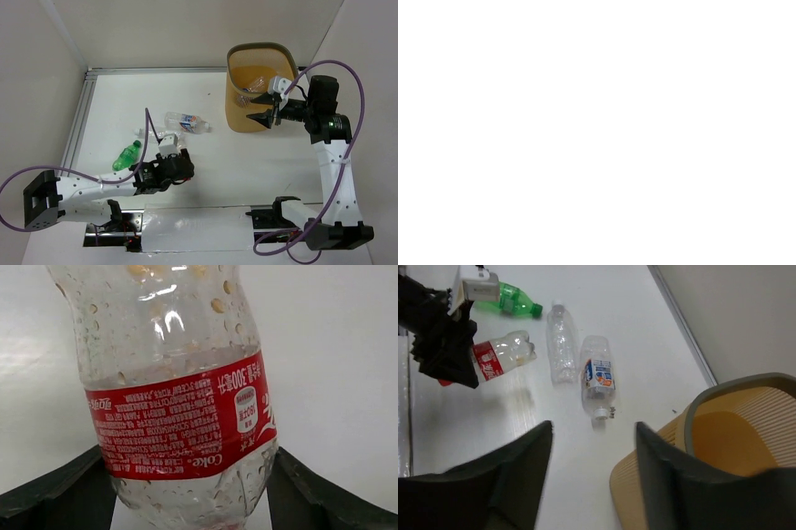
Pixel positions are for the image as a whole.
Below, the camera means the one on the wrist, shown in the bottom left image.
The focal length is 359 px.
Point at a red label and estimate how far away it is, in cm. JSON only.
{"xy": [181, 422], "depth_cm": 10.0}
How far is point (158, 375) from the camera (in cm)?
9.9
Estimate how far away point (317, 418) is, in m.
0.28
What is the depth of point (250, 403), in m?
0.11
